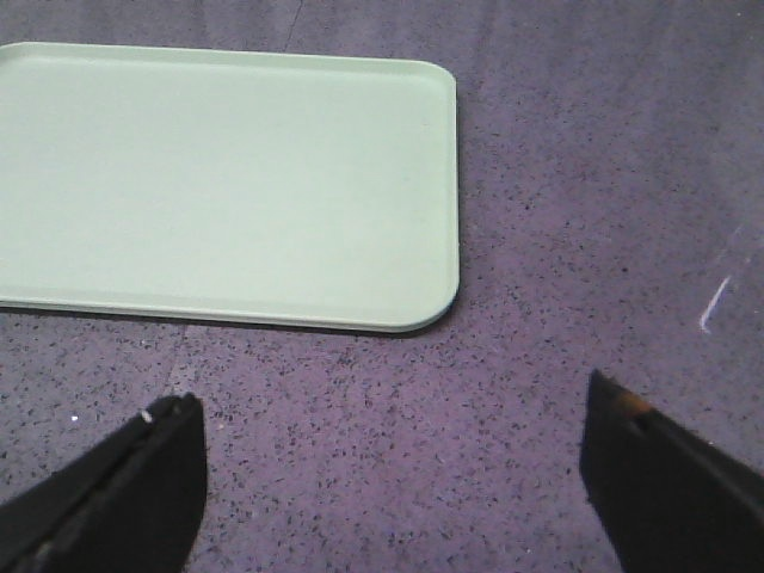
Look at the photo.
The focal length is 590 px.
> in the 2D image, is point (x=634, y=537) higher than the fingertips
no
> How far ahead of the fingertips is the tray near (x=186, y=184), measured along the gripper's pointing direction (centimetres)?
27.5
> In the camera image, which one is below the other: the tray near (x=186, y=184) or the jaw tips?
the jaw tips
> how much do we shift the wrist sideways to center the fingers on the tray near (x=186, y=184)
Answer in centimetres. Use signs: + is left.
12.8
